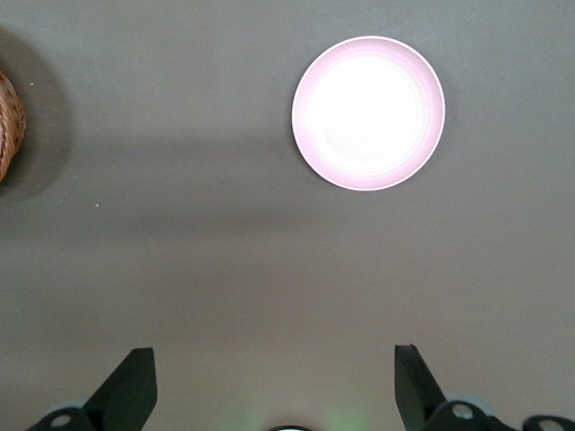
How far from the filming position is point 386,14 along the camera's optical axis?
0.503 metres

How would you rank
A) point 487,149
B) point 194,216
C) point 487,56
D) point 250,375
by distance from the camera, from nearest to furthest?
point 487,56, point 487,149, point 194,216, point 250,375

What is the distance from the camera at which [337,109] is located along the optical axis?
0.537 m

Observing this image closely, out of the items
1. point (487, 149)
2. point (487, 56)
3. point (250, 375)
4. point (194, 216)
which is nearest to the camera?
point (487, 56)

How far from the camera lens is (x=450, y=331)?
0.631m

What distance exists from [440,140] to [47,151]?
556 mm

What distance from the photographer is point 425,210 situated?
57.6 centimetres

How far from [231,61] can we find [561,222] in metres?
0.515

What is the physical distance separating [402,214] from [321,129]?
0.556ft

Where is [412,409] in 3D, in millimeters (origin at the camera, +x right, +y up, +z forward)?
(38, -60, 124)

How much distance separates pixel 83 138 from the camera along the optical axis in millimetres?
581

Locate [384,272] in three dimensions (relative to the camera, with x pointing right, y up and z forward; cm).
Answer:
(14.6, -8.6, 60.9)

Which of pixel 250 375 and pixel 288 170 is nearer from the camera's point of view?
pixel 288 170

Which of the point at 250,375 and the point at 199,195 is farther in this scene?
the point at 250,375

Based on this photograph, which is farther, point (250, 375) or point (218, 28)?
point (250, 375)

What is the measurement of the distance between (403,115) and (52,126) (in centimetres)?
48.9

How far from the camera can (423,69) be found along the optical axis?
1.665 ft

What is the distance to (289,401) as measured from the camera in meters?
0.691

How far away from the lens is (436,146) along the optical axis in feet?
1.796

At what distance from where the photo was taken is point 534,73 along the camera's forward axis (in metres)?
0.510

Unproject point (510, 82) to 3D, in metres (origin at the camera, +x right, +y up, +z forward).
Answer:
(0.293, 0.175, 0.516)

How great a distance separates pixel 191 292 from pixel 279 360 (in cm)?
17.9

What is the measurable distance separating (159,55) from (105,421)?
516 mm
